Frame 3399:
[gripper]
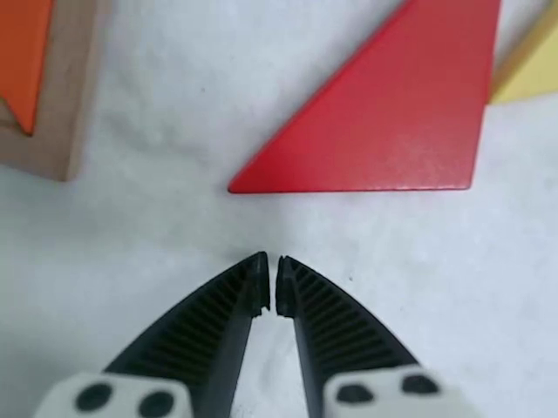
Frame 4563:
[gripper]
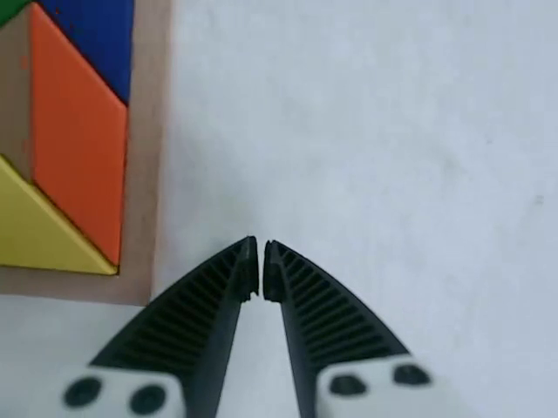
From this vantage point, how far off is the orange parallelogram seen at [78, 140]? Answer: 0.116 meters
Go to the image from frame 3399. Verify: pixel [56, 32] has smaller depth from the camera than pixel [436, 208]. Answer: yes
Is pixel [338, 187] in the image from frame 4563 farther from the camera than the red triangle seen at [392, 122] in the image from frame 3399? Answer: yes
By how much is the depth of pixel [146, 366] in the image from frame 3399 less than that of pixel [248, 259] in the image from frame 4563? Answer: 0.037 meters
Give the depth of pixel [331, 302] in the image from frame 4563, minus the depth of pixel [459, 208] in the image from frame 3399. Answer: -0.022 meters
